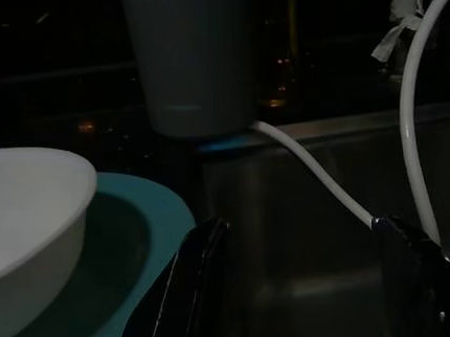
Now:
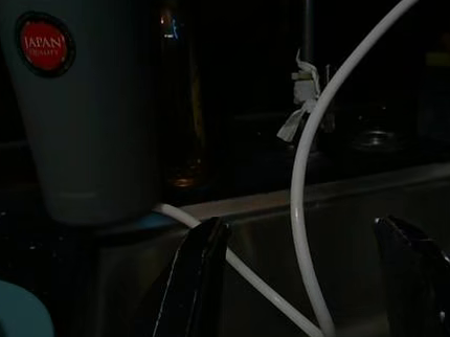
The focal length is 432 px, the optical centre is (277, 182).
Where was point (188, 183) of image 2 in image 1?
[280, 103]
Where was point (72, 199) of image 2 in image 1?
[178, 112]
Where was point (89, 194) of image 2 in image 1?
[194, 107]
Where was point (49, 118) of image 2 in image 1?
[158, 29]
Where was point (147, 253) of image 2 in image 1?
[245, 169]
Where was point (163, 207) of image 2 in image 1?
[260, 125]
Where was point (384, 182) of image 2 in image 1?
out of view
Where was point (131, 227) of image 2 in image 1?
[230, 144]
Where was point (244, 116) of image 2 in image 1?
[336, 37]
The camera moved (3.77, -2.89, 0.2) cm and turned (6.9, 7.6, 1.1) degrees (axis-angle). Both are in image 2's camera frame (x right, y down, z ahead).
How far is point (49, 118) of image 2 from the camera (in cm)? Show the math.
In image 1: (158, 29)
Lens distortion: small
Corrected for the turn = (158, 29) rotated by (-6.9, -7.6, -1.1) degrees = (97, 83)
Parallax in x = 97 - 49 = 48 px
Pixels from centre = 97 - 277 = -180 px
Depth = (focal length * move right - pixels from centre * move ahead) / parallax = (432 * 3.77 - (-180) * 0.2) / 48 = (1628.64 - (-36)) / 48 = 1664.64 / 48 = 34.7 cm
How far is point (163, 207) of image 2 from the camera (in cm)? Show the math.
In image 1: (260, 125)
Lens distortion: small
Corrected for the turn = (260, 125) rotated by (-6.9, -7.6, -1.1) degrees = (202, 178)
Parallax in x = 202 - 163 = 39 px
Pixels from centre = 202 - 277 = -75 px
Depth = (focal length * move right - pixels from centre * move ahead) / parallax = (432 * 3.77 - (-75) * 0.2) / 39 = (1628.64 - (-15)) / 39 = 1643.64 / 39 = 42.1 cm
